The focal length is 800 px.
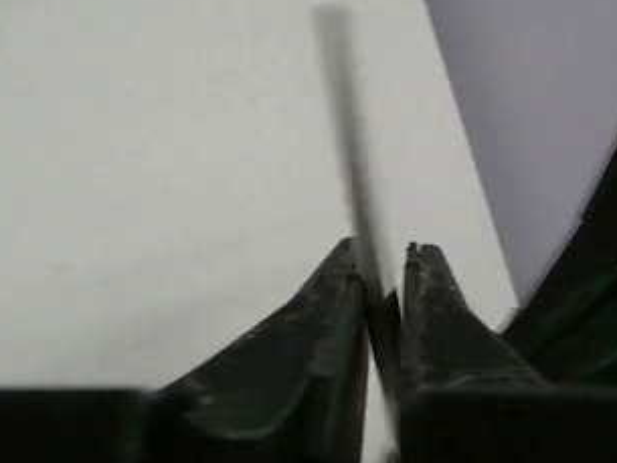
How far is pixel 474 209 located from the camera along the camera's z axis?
79.5 centimetres

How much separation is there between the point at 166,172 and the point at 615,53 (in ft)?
1.776

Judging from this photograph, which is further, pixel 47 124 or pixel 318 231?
pixel 318 231

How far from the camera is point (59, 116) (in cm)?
40.1

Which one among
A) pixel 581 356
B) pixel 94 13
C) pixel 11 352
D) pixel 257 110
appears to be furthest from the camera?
pixel 257 110

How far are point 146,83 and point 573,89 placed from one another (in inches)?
20.53

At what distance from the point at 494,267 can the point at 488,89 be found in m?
0.204

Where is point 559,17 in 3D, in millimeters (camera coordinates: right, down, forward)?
(268, -229, 809)

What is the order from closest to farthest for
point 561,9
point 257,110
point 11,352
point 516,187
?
point 11,352 → point 257,110 → point 561,9 → point 516,187

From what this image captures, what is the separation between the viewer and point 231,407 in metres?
0.077

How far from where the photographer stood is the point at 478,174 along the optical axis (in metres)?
0.831

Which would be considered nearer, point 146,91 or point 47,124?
point 47,124

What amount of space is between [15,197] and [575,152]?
61.9 cm

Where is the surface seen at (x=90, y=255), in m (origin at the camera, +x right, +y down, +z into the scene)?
(-0.102, 0.011, 0.396)

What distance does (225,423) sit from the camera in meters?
0.071

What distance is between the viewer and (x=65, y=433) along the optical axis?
0.043m

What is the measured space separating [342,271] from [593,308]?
0.244 ft

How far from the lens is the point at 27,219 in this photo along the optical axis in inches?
14.68

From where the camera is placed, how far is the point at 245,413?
75mm

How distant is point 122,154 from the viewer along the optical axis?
1.406ft

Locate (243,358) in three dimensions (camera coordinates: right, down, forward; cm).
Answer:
(-0.7, 1.4, 9.2)

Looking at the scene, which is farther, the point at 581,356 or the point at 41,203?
the point at 41,203

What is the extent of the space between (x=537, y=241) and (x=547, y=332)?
0.717 meters
